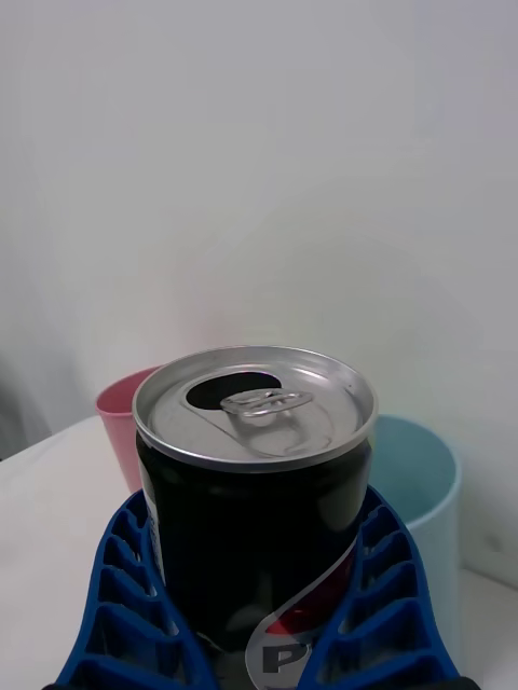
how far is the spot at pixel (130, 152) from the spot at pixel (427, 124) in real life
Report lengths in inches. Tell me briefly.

Best guess: 17.4in.

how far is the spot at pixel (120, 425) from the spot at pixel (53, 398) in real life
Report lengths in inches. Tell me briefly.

Best guess: 34.9in.

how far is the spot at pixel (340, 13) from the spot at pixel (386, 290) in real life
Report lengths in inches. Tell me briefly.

Best guess: 9.8in.

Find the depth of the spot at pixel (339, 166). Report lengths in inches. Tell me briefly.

16.2in, roughly.

